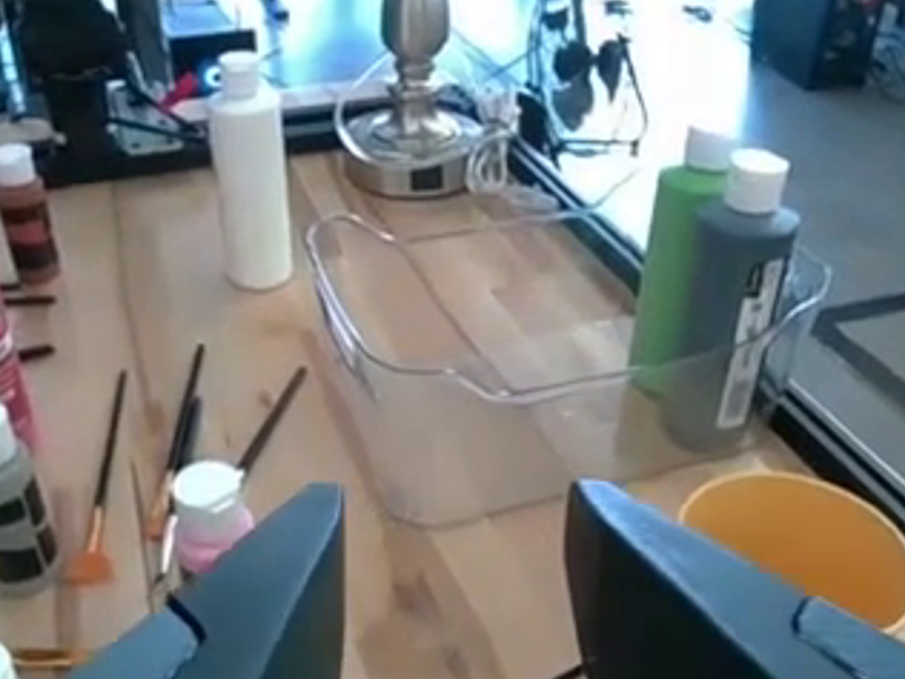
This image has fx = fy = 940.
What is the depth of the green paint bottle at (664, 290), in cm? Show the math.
Actual size: about 14.1 cm
Opposite edges: (641, 388), (704, 129)
Size in pixels = sqrt((704 - 641)^2 + (388 - 129)^2) = 267 px
Depth = focal length * actual size / size in pixels = 940 * 14.1 / 267 = 49.6 cm
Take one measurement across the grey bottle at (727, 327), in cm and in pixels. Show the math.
Actual size: about 16.3 cm
Opposite edges: (703, 448), (762, 153)
Size in pixels = sqrt((762 - 703)^2 + (448 - 153)^2) = 301 px
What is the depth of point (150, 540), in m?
0.48
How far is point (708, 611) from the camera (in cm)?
7.2
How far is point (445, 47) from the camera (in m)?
0.81
